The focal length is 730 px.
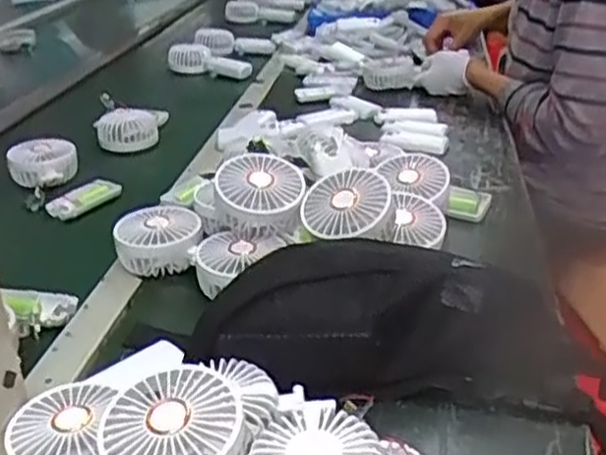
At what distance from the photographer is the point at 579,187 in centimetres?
112.5

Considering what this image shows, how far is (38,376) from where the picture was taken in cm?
59.6

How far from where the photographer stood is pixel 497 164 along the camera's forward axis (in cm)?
94.8

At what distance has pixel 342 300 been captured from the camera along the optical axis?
21.93 inches

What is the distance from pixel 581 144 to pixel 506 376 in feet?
2.046

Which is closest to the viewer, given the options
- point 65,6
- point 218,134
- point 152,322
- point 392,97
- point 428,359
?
point 428,359

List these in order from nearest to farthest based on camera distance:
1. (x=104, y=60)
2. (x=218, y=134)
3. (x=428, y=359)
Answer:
1. (x=428, y=359)
2. (x=218, y=134)
3. (x=104, y=60)

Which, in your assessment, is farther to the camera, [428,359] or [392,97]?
[392,97]

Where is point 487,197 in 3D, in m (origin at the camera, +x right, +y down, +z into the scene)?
(0.210, -0.034, 0.832)

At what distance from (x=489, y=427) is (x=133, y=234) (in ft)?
1.240

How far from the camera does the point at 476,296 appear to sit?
558 mm

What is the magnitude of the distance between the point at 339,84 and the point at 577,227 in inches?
17.94

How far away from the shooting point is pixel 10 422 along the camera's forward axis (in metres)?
0.500

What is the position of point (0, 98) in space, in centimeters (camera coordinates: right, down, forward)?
(-59.1, -25.1, 142.7)

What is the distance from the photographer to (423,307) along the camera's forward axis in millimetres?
560

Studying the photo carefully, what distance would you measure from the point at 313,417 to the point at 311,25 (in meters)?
1.225

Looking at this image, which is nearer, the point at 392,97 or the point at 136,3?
the point at 392,97

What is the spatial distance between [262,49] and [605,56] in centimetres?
73.3

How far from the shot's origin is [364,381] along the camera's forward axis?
0.557m

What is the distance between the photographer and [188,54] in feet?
4.668

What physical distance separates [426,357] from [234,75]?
36.73 inches

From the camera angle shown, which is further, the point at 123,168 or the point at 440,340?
the point at 123,168

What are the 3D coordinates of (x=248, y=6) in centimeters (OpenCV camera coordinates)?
(-14.4, -58.2, 192.5)
